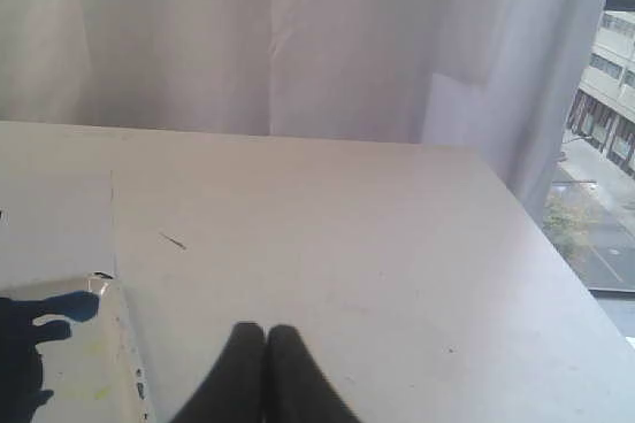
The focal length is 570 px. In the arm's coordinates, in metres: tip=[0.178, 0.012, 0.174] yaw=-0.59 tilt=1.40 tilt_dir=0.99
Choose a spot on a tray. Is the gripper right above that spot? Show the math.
Tray: at (123, 339)
Going straight down, the gripper lands: below the image
Error right in the image ≈ -0.095 m
Error up in the image ≈ 0.203 m
Image right, in the arm's axes = (cos(yaw), sin(yaw)) = (cos(-0.59), sin(-0.59)) = (0.831, -0.556)
Image up, in the arm's axes = (-sin(yaw), cos(yaw)) = (0.556, 0.831)
Move = error right * image right + error up * image up = -0.095 * (0.831, -0.556) + 0.203 * (0.556, 0.831) = (0.034, 0.222) m
Goal = tip + move = (0.178, 0.012) + (0.034, 0.222) = (0.212, 0.234) m
Length of the move = sqrt(0.034^2 + 0.222^2) = 0.225 m
Lined up (within 0.02 m)? 0.225 >= 0.02, so no
